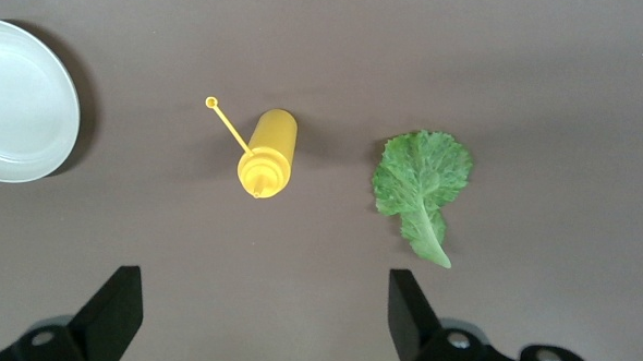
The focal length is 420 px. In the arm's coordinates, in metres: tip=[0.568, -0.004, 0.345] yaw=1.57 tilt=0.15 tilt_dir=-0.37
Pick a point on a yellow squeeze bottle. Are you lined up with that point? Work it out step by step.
Yellow squeeze bottle: at (268, 151)
Where the gripper would land: (300, 101)
Gap right in the picture: about -0.023 m
Gap up in the picture: about -0.016 m
Picture right, in the arm's axes = (cos(yaw), sin(yaw)) = (cos(1.57), sin(1.57)) = (0.001, 1.000)
Picture up, in the arm's axes = (-sin(yaw), cos(yaw)) = (-1.000, 0.001)
Move = gap right * picture right + gap up * picture up = -0.023 * (0.001, 1.000) + (-0.016) * (-1.000, 0.001) = (0.016, -0.023) m
New position = tip + move = (0.568, -0.004) + (0.016, -0.023) = (0.584, -0.027) m
Length of the move = sqrt(0.016^2 + (-0.023)^2) = 0.028 m
Lined up (within 0.02 m)? 0.028 >= 0.02, so no
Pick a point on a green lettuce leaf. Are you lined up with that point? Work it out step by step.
Green lettuce leaf: at (420, 183)
Where the gripper would land: (300, 101)
Gap right in the picture: about 0.140 m
Gap up in the picture: about -0.095 m
Picture right, in the arm's axes = (cos(yaw), sin(yaw)) = (cos(1.57), sin(1.57)) = (0.001, 1.000)
Picture up, in the arm's axes = (-sin(yaw), cos(yaw)) = (-1.000, 0.001)
Move = gap right * picture right + gap up * picture up = 0.140 * (0.001, 1.000) + (-0.095) * (-1.000, 0.001) = (0.095, 0.140) m
New position = tip + move = (0.568, -0.004) + (0.095, 0.140) = (0.663, 0.136) m
Length of the move = sqrt(0.095^2 + 0.140^2) = 0.169 m
Lined up (within 0.02 m)? 0.169 >= 0.02, so no
